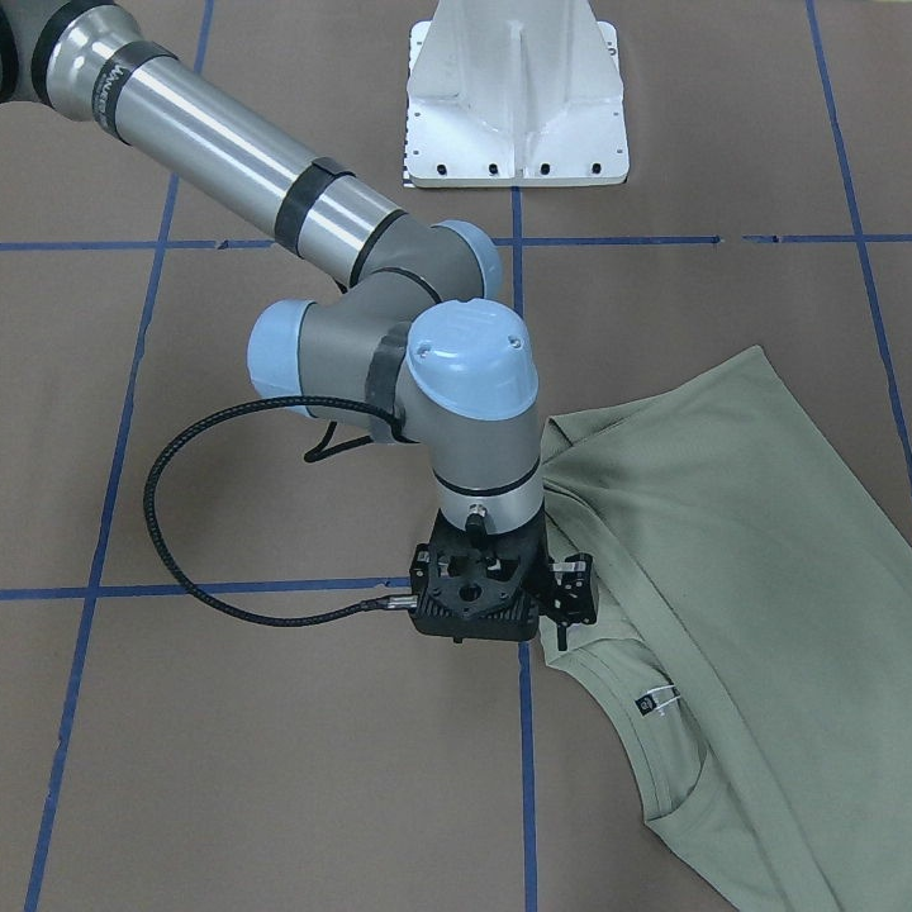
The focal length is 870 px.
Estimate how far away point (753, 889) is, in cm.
72.6
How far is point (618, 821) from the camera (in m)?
0.750
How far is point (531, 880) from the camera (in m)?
0.725
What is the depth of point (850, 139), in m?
1.083
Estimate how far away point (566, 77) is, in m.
1.031
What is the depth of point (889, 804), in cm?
75.1
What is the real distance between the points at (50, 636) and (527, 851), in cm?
47.2
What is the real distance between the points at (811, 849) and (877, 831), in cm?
5.9
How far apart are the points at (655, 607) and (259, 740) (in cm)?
36.9
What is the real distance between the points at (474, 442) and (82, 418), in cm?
55.4
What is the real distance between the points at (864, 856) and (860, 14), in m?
1.050
